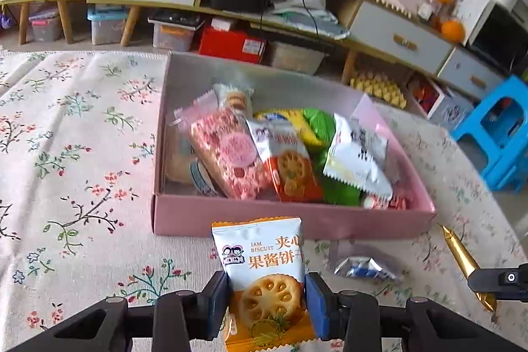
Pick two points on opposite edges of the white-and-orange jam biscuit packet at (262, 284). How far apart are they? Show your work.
True span ≈ 5.9 cm
Endpoints: (255, 220), (270, 348)
Span in pixels = √((270 - 255)² + (348 - 220)²) = 129 px
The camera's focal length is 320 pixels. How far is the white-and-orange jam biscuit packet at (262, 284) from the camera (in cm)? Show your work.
Depth = focal length × true span / span in pixels = 320 × 5.9 / 129 = 14.6 cm
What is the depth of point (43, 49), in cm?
84.3
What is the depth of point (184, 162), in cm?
24.2
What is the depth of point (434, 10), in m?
0.975
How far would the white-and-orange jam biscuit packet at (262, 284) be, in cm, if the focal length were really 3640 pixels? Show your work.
Depth = focal length × true span / span in pixels = 3640 × 5.9 / 129 = 166.5 cm
